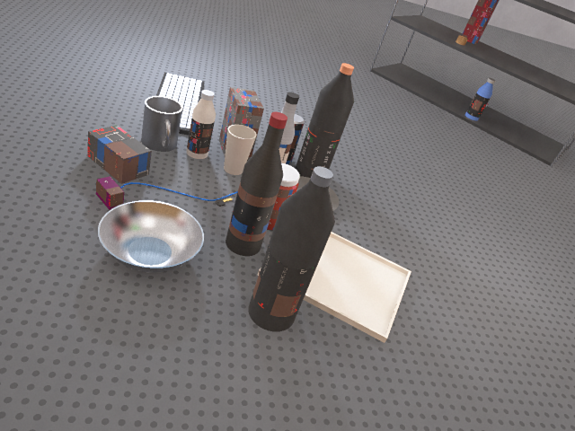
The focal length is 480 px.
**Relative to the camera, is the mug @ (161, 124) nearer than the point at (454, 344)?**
no

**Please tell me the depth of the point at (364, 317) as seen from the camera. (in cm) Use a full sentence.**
The distance from the camera to the point at (364, 317) is 93.2 centimeters.

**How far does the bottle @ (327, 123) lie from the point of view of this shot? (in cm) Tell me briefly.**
The scene depth at the bottle @ (327, 123) is 118.0 centimeters.

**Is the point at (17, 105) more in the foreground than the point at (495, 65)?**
yes

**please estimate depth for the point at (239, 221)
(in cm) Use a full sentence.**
Looking through the camera, the point at (239, 221) is about 93.9 centimeters away.

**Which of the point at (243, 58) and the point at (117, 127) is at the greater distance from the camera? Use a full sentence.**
Of the point at (243, 58) and the point at (117, 127), the more remote from the camera is the point at (243, 58).

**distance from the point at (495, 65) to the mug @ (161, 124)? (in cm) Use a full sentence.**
The segment joining the point at (495, 65) and the mug @ (161, 124) has a length of 136.2 centimeters.

